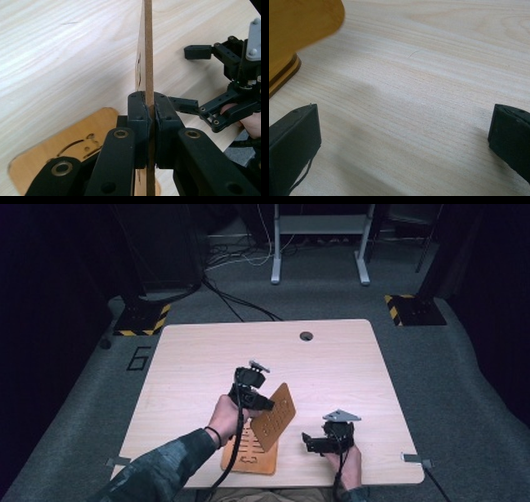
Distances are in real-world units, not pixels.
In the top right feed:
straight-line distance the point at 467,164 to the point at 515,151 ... 27 mm
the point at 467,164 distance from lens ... 97 mm
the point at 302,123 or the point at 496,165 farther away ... The point at 496,165
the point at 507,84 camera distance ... 120 mm
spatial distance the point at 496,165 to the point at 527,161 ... 27 mm
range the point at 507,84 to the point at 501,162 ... 51 mm
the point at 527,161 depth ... 72 mm
